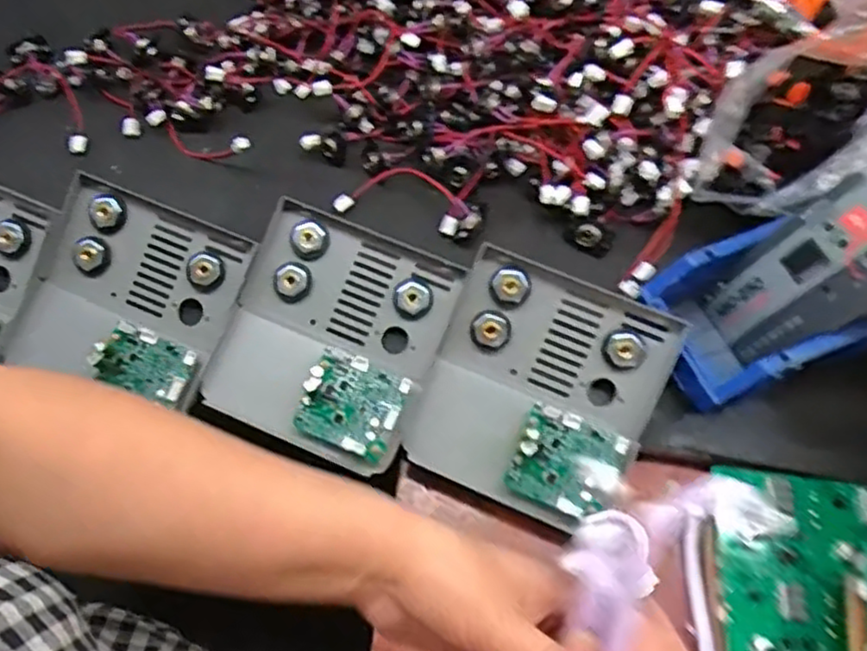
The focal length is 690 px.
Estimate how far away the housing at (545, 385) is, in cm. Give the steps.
Opposite edges: (592, 283), (501, 504)
Physical size ≈ 17.4 cm
Apparent size = √((592 − 501)² + (504 − 283)²) = 239 px
Distance = focal length × physical size / apparent size = 690 × 17.4 / 239 = 50.2 cm
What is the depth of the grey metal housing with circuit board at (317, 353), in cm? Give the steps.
Opposite edges: (373, 230), (287, 443)
Physical size ≈ 17.4 cm
Apparent size = √((373 − 287)² + (443 − 230)²) = 230 px
Distance = focal length × physical size / apparent size = 690 × 17.4 / 230 = 52.2 cm
